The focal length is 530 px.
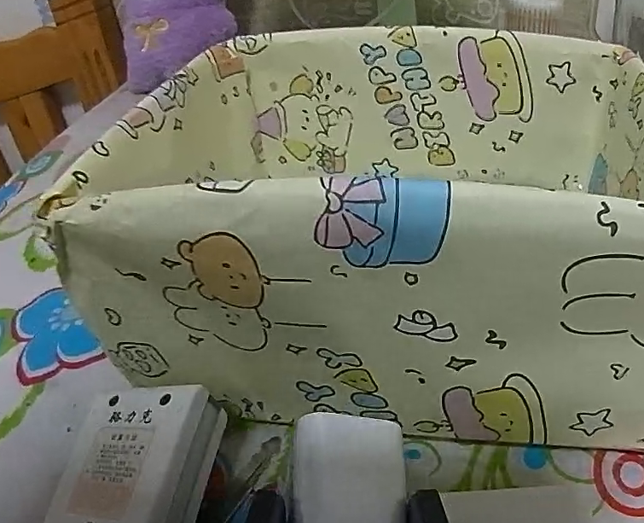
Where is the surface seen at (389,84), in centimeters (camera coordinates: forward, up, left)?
(23.6, 8.4, -3.0)

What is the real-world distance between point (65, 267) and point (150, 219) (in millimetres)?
40

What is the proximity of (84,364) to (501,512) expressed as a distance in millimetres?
189

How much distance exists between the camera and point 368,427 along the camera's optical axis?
12.1cm

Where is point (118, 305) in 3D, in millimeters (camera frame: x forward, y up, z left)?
(146, -11, 60)

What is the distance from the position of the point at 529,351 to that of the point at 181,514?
0.336ft

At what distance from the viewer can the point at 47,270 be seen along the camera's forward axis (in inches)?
11.53

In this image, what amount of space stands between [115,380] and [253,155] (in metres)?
0.13

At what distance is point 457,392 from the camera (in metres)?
0.14

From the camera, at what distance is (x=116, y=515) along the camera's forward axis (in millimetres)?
121

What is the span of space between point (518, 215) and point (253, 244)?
58 mm

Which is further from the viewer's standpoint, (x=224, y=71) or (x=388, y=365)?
(x=224, y=71)

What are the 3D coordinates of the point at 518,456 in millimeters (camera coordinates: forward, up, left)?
(157, -63, -66)

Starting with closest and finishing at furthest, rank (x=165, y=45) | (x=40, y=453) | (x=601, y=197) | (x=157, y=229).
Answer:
(x=601, y=197), (x=157, y=229), (x=40, y=453), (x=165, y=45)

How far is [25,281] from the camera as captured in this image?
28.8cm

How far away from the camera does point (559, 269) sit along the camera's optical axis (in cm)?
10.7

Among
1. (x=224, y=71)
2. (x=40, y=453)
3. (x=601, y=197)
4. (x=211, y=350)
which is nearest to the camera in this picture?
(x=601, y=197)

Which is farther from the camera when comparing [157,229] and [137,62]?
[137,62]

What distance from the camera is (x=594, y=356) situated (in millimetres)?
121

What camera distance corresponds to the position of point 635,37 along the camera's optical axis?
1.199ft

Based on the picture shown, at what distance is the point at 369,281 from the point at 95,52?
24.25 inches

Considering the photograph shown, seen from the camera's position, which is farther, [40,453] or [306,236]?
[40,453]

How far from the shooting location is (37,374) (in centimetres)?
22.2
